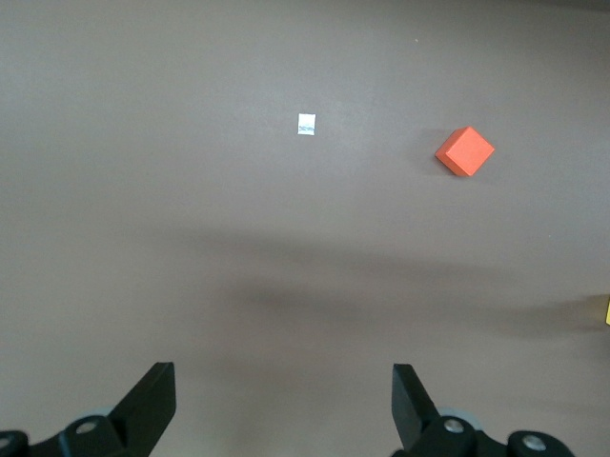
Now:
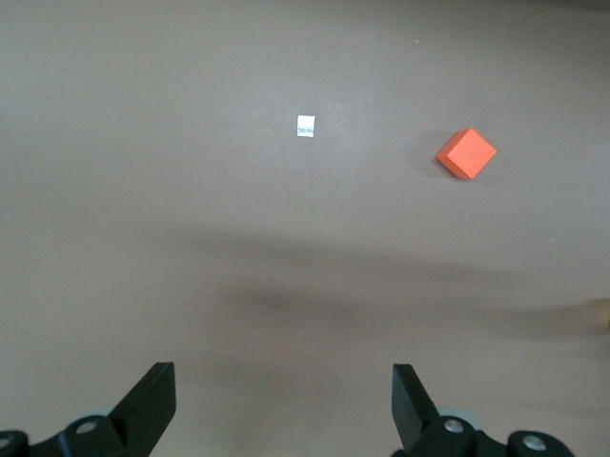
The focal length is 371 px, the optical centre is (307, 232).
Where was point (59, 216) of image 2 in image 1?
[63, 213]
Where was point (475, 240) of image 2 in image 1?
[473, 237]
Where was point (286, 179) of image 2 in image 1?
[287, 177]
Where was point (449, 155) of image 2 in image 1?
[448, 153]
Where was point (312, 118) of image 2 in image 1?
[312, 116]
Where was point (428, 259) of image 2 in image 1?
[427, 256]
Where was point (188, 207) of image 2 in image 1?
[190, 204]
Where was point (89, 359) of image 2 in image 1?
[93, 354]
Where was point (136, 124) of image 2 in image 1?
[139, 122]
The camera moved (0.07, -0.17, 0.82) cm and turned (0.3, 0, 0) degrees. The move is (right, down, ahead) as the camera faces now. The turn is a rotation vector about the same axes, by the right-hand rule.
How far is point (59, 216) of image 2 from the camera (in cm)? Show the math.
Same point in image 1: (63, 213)
Lens distortion: small
Without the rotation = (63, 213) rotated by (-0.3, 0, 0) degrees = (63, 215)
Shift in x = 63 - 59 = 4 px, too small to triangulate
Estimated depth ≈ 56.3 cm
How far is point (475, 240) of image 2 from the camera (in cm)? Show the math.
Same point in image 1: (473, 237)
Lens distortion: small
Without the rotation = (473, 237) rotated by (-0.3, 0, 0) degrees = (473, 239)
Shift in x = 473 - 475 = -2 px, too small to triangulate
Estimated depth ≈ 56.3 cm
